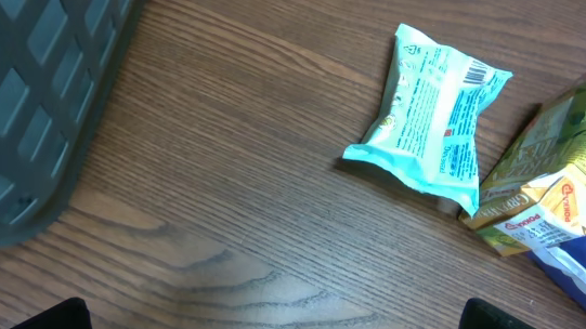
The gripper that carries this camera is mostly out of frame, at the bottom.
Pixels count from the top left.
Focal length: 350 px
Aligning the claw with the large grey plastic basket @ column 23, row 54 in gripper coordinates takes 85 mm left and 63 mm up.
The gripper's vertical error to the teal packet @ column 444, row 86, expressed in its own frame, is 35 mm up.
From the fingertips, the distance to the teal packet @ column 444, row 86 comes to 211 mm.
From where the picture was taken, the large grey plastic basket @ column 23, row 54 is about 122 mm away.
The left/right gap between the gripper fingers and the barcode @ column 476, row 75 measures 142 mm right.
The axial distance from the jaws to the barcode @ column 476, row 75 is 180 mm.
